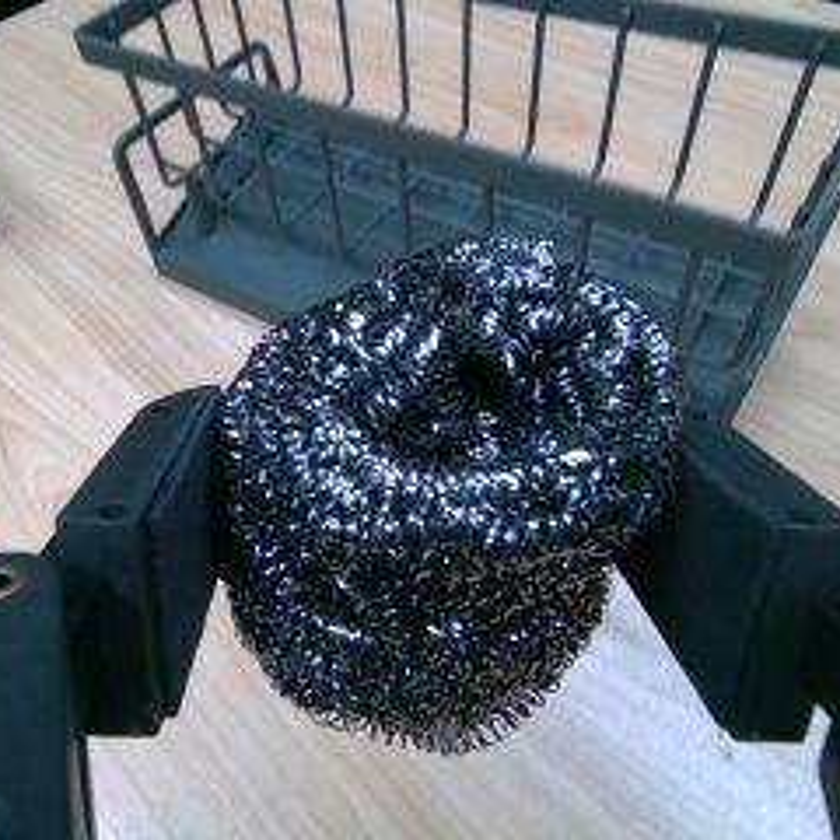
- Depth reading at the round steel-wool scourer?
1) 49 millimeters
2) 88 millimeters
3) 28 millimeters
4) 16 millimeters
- 2
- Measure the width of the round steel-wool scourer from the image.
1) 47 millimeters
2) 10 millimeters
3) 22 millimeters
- 1
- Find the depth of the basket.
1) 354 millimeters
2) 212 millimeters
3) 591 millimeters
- 1
